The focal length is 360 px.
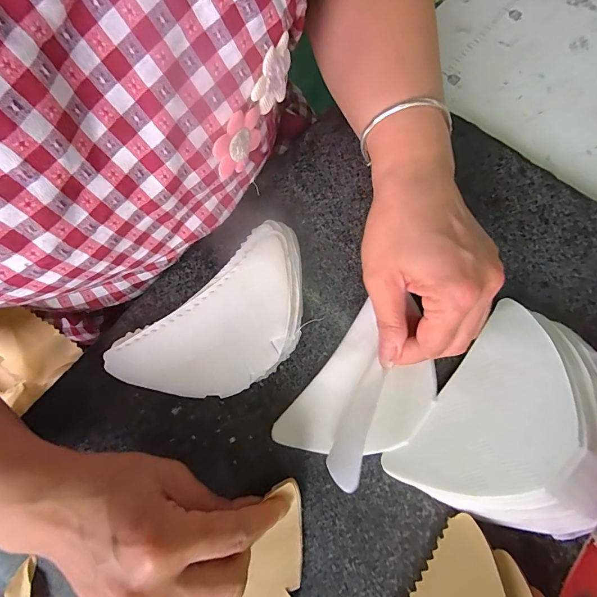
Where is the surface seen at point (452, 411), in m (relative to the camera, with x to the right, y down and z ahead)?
(0.105, 0.077, 0.247)

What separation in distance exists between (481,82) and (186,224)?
1.039 feet

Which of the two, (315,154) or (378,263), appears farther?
(315,154)

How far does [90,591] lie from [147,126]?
0.234m

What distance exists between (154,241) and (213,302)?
2.42 inches

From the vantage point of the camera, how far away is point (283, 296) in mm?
270

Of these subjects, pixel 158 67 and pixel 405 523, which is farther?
pixel 405 523

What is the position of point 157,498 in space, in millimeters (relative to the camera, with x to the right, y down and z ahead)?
(-75, 107, 194)

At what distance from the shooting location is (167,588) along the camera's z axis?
176mm

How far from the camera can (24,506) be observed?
19.4 centimetres

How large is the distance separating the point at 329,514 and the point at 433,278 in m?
0.175

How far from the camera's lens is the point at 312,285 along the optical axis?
0.288 m

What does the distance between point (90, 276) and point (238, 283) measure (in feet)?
0.318

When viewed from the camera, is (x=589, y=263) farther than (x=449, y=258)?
Yes

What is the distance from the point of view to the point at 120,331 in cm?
28.6

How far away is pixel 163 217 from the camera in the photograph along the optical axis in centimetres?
22.2

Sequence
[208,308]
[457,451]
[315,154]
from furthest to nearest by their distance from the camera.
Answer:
[315,154] > [208,308] > [457,451]

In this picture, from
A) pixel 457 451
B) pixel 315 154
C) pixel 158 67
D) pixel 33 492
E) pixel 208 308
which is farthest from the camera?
pixel 315 154

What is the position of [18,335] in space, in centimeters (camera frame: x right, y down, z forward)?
(-25.1, 3.3, 32.7)

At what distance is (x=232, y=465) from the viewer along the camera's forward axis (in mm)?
260

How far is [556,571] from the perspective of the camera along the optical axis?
0.773 feet

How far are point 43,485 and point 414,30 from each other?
35.1 cm

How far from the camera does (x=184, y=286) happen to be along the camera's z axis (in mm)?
293
